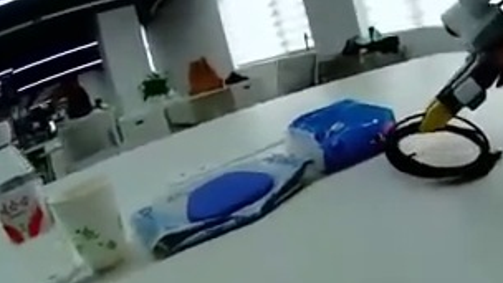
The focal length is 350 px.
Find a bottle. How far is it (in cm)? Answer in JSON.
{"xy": [14, 182], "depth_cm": 26.5}
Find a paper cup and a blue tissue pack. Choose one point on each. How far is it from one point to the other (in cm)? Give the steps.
Paper cup: at (86, 207), depth ≈ 31.0 cm
Blue tissue pack: at (336, 136), depth ≈ 45.0 cm
Offset across the image ≈ 27.7 cm
Depth offset = 45.0 - 31.0 = 14.0 cm
Total distance = sqrt(offset across the image^2 + depth offset^2) = sqrt(27.7^2 + 14.0^2) = 31.0 cm
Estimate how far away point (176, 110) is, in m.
3.266
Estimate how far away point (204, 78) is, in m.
3.518
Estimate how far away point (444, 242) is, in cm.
24.2
